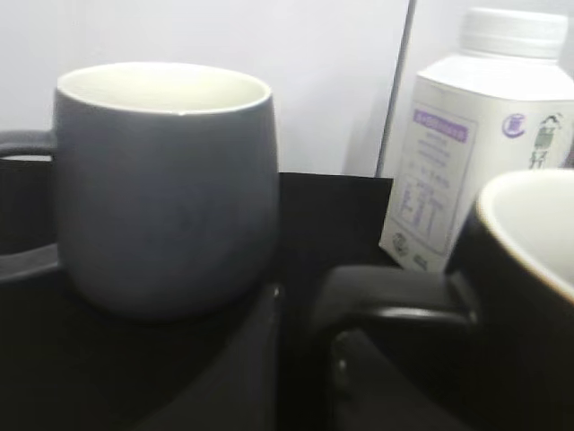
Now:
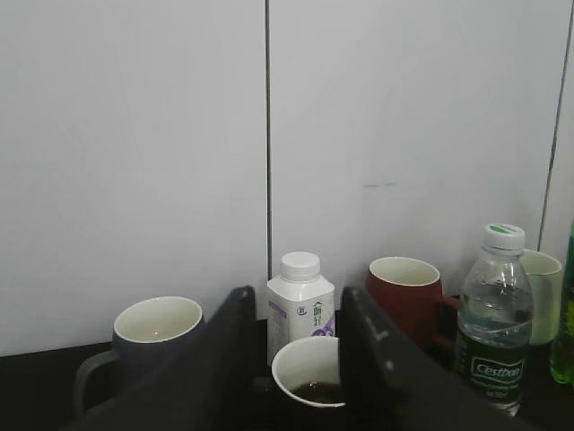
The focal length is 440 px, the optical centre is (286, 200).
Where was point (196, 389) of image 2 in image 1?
on the gripper
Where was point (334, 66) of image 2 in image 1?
out of view
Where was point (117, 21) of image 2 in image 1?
out of view
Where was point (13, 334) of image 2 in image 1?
out of view
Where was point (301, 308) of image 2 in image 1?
[515, 119]
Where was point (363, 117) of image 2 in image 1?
out of view
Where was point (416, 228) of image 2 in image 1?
out of view
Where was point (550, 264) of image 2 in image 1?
out of view
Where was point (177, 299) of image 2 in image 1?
[216, 73]
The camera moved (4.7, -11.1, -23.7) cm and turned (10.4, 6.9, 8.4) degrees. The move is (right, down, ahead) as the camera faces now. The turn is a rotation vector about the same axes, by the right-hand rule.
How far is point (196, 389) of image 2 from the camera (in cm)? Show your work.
In image 1: it moves with the camera, so can't triangulate
Depth ≈ 7.1 cm
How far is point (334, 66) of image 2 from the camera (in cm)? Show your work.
In image 1: out of view, so can't triangulate
Depth ≈ 49.5 cm
